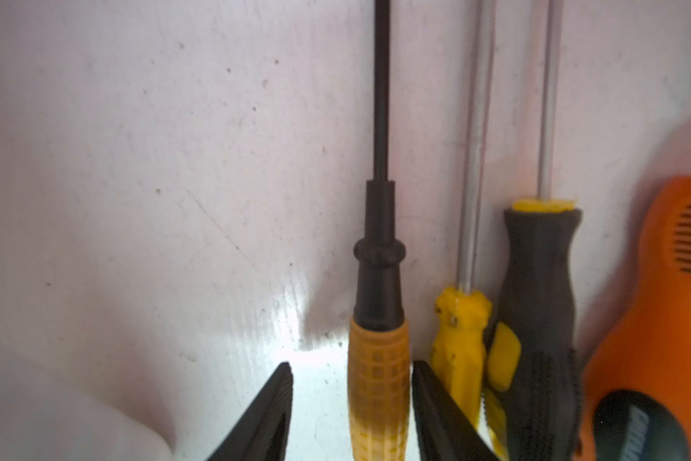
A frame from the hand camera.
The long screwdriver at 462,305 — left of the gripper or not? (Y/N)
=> N
